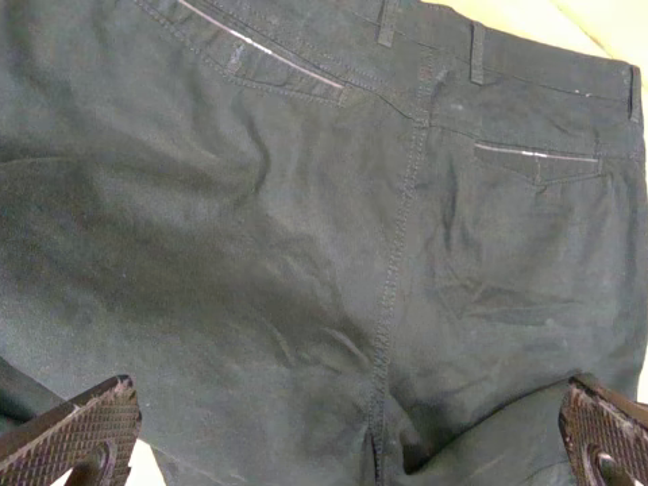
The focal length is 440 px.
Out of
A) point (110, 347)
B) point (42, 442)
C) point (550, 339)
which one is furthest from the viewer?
point (550, 339)

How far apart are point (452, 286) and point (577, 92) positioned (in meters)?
0.22

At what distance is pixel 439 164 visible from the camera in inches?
12.98

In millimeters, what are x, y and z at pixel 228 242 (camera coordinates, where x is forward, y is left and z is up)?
(270, 57, 0)

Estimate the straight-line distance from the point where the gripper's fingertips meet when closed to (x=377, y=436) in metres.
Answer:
0.22

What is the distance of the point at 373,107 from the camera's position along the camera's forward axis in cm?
31.6

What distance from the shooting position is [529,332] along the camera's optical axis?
1.121 feet

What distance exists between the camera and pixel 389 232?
0.31 m

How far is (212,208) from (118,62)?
0.329ft

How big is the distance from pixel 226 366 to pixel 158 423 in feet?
0.15

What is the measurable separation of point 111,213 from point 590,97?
40.4 centimetres

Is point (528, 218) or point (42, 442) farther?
point (528, 218)

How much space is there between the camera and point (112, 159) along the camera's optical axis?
0.25 m

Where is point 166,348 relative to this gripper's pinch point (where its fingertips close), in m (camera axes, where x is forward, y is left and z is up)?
(0.143, 0.089, -0.022)

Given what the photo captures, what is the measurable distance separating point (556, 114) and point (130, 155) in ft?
1.12

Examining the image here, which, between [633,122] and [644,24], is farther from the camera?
[633,122]

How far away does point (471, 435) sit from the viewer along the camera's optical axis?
0.32m

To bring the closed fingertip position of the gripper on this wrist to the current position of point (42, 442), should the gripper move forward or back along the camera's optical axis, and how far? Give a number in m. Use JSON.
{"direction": "back", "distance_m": 0.025}

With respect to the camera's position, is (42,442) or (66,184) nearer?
(42,442)

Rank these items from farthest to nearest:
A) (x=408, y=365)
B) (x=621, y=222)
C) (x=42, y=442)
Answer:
(x=621, y=222)
(x=408, y=365)
(x=42, y=442)

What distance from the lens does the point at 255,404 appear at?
0.25 m

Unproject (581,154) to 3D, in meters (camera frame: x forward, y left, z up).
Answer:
(0.377, -0.231, 0.079)

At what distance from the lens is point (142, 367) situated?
0.774 ft

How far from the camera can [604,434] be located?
0.08m

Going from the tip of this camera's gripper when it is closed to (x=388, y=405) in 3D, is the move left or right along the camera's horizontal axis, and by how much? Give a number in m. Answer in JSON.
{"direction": "right", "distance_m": 0.038}

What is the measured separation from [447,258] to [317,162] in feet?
0.39

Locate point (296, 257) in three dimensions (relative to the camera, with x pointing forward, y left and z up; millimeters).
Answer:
(284, 17, -9)
